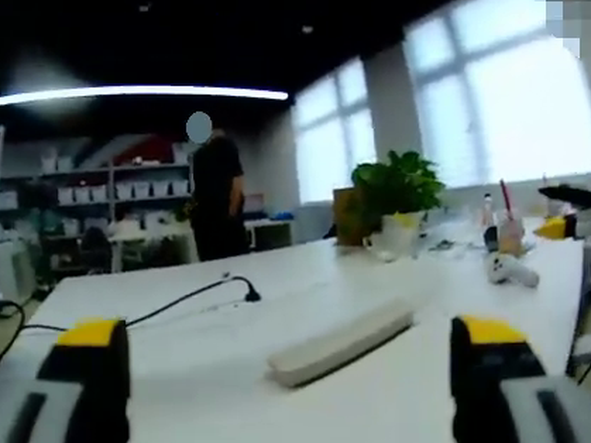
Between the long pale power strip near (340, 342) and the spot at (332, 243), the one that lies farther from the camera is the spot at (332, 243).
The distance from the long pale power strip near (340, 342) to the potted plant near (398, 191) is eighty-one centimetres.
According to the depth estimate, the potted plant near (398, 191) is one hundred six centimetres from the camera.
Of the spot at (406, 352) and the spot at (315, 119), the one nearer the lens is the spot at (406, 352).
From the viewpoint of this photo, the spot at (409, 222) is ninety-seven centimetres away.
